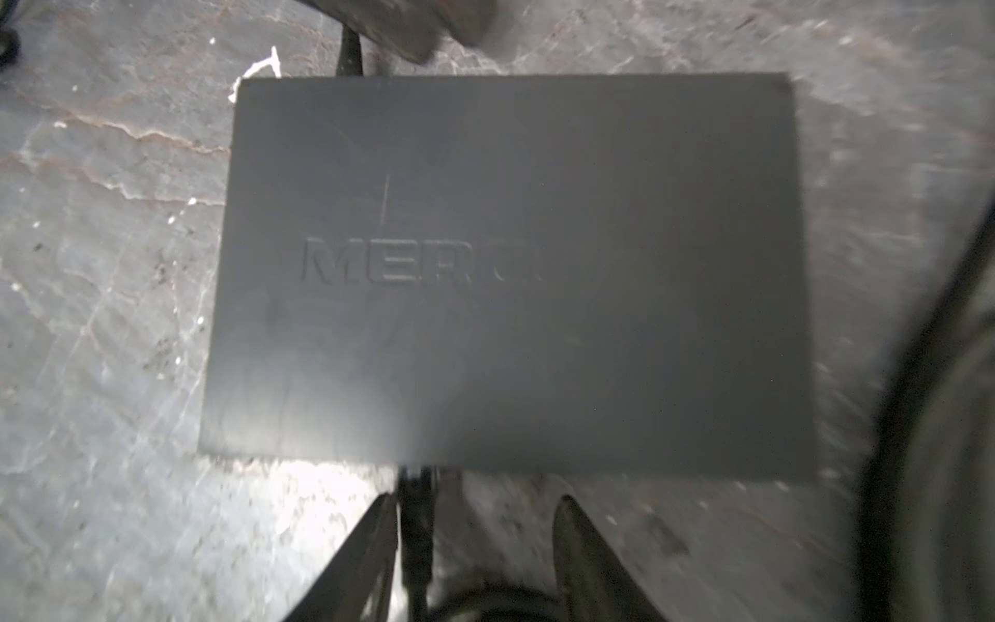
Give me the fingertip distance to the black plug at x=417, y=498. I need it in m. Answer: 0.022m
